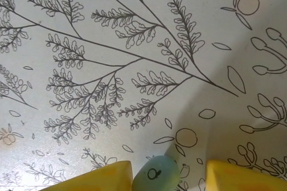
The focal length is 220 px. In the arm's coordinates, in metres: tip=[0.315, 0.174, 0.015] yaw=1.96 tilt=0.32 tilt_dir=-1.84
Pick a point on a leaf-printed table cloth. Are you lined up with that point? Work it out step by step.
Leaf-printed table cloth: at (125, 63)
Spot straight below the gripper: (169, 170)
Error right in the image ≈ -0.019 m
Error up in the image ≈ 0.044 m
Image right, in the arm's axes = (cos(yaw), sin(yaw)) = (cos(1.96), sin(1.96)) = (-0.379, 0.925)
Image up, in the arm's axes = (-sin(yaw), cos(yaw)) = (-0.925, -0.379)
Move = error right × image right + error up × image up = -0.019 × (-0.379, 0.925) + 0.044 × (-0.925, -0.379) = (-0.033, -0.034) m
Goal = tip + move = (0.315, 0.174) + (-0.033, -0.034) = (0.282, 0.140) m
Length of the move = √((-0.033)² + (-0.034)²) = 0.047 m
Lined up (within 0.02 m)? 0.047 ≥ 0.02, so no
